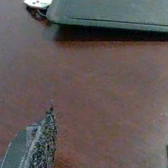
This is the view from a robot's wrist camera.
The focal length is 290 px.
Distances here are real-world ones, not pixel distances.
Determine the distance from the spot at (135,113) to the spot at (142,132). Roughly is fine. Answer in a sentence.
Between the spot at (135,113) and the spot at (142,132), the distance is 1 cm.

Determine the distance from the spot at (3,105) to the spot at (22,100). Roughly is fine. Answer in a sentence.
Between the spot at (3,105) and the spot at (22,100), the distance is 1 cm.

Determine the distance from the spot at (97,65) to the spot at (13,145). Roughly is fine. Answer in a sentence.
Between the spot at (97,65) and the spot at (13,145), the distance is 8 cm.

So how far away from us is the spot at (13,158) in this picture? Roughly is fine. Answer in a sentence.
The distance between the lens and the spot at (13,158) is 8 cm.

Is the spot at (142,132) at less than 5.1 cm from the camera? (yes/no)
No.

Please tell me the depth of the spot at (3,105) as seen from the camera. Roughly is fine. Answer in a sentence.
Measured from the camera, the spot at (3,105) is 15 cm away.

